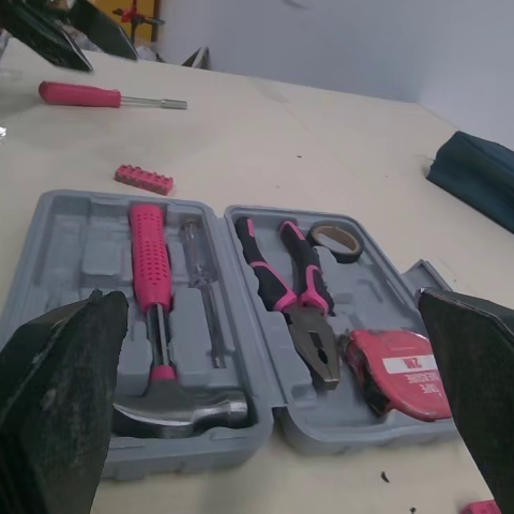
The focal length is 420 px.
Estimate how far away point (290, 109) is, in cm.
64.9
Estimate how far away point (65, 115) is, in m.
0.441
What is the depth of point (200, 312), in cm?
23.6
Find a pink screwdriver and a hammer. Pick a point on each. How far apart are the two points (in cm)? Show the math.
Pink screwdriver: at (58, 93), depth ≈ 45.1 cm
Hammer: at (167, 412), depth ≈ 18.3 cm
Gap across the image ≈ 29.6 cm
Depth gap = 45.1 - 18.3 = 26.8 cm
Distance = √(gap across the image² + depth gap²) = √(29.6² + 26.8²) = 39.9 cm
